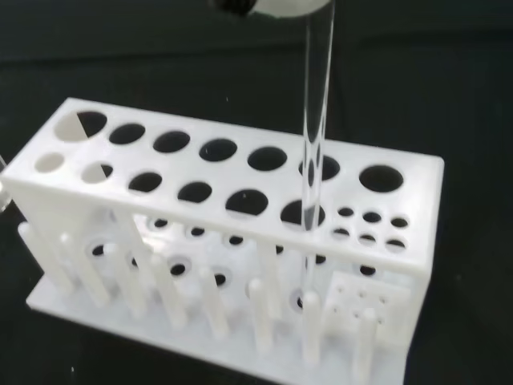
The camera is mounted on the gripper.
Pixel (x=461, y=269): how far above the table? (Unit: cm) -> 0.0 cm
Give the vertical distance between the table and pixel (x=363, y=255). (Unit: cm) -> 8.9 cm
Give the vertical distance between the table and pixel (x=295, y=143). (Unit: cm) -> 9.0 cm
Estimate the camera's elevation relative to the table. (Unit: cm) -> 27.1 cm
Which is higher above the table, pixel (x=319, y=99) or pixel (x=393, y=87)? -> pixel (x=319, y=99)
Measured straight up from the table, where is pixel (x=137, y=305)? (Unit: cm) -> 1.8 cm
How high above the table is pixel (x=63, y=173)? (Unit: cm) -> 8.8 cm
